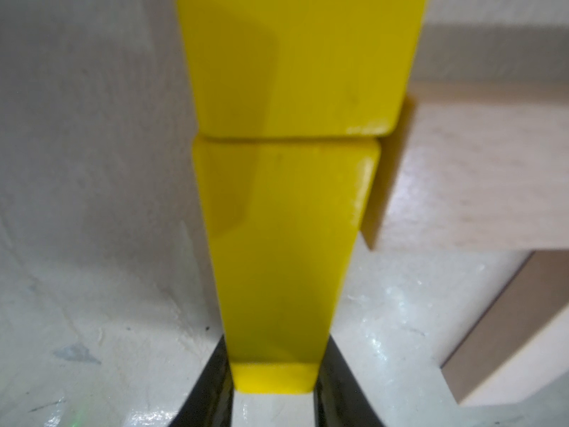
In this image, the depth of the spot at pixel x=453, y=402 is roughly 145 mm.
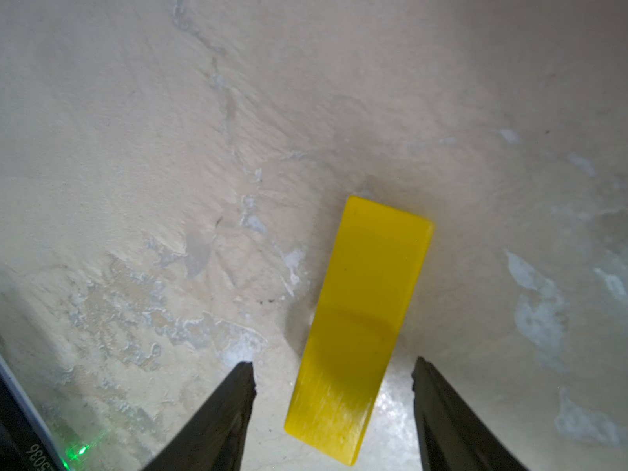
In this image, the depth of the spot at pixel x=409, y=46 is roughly 92 mm.
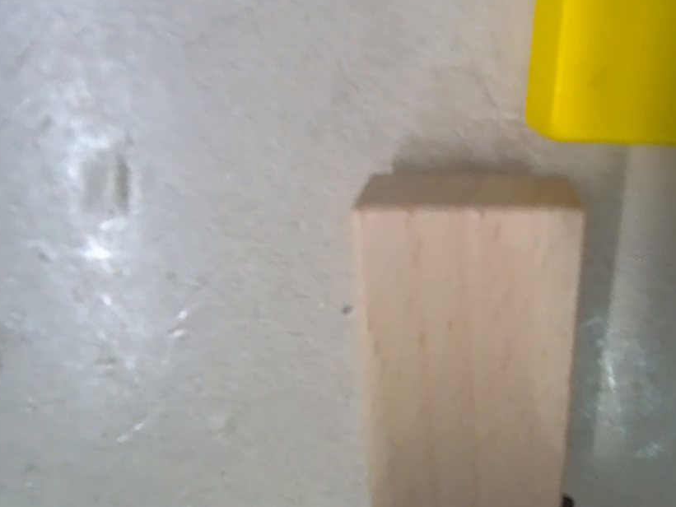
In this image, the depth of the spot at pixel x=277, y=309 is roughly 96 mm.
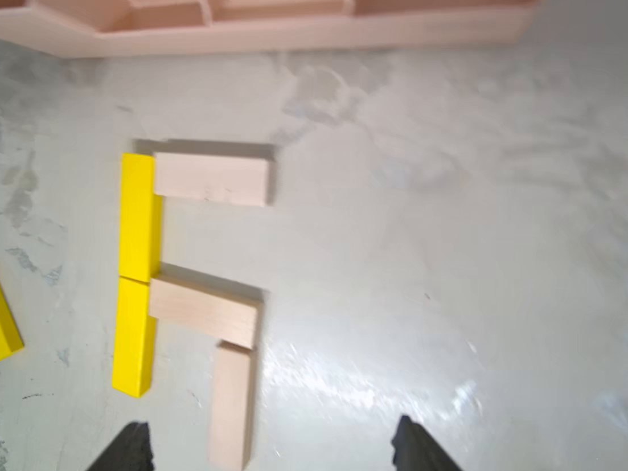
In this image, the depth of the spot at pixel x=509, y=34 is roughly 208 mm.
